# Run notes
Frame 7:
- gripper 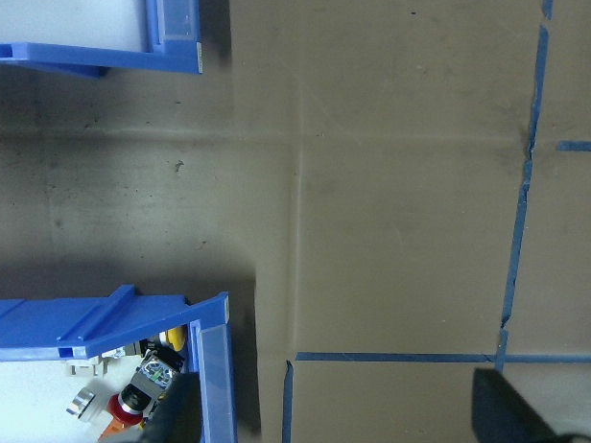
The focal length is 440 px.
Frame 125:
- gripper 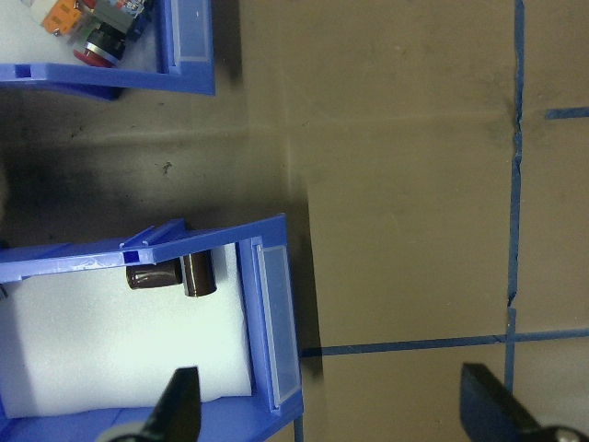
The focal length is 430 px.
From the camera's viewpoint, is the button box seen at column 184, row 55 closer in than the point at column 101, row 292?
Yep.
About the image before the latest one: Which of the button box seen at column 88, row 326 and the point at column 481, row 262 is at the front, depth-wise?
The button box seen at column 88, row 326 is the nearer one.
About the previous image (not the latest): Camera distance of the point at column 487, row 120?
The depth is 440 mm.
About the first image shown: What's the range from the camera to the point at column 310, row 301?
Approximately 482 mm.
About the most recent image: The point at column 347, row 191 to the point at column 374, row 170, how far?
Somewhere around 34 mm.
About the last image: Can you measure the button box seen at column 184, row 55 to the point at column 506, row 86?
My estimate is 309 mm.
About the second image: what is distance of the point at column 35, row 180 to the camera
It's about 425 mm away.
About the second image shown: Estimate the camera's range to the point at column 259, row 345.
398 mm.
